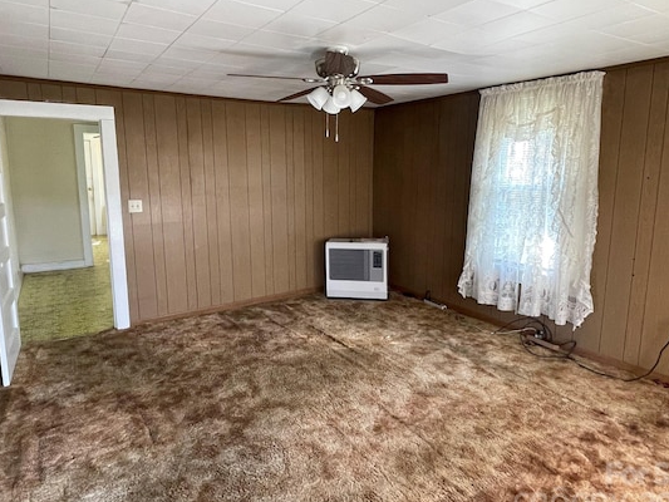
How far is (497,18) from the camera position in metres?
2.13

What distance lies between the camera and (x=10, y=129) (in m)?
5.92

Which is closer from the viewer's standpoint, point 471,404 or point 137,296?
point 471,404

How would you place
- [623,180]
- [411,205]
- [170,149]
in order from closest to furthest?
[623,180] → [170,149] → [411,205]

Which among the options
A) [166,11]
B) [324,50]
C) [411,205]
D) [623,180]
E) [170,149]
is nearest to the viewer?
[166,11]

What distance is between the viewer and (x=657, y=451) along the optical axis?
7.84 ft

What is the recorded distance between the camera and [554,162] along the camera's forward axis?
136 inches

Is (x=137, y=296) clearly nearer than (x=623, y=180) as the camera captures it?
No

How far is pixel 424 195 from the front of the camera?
4.83 metres

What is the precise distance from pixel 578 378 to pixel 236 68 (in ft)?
10.8

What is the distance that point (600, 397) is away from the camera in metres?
2.94

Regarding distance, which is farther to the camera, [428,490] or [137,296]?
[137,296]

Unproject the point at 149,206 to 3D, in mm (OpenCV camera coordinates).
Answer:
(-1746, -425, 4199)

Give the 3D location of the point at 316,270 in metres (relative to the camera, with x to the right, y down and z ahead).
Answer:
(-0.21, 0.23, 5.36)

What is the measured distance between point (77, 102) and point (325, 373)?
3.04 m

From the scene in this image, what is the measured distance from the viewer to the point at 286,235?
5.09 meters

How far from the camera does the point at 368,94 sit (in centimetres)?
289

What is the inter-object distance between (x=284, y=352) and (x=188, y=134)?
7.47 feet

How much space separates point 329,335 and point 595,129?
2.67m

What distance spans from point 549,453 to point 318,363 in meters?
1.68

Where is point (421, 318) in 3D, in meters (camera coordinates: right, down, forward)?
(0.86, 0.66, 4.47)

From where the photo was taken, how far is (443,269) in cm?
473

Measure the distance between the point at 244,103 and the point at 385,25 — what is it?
262 centimetres
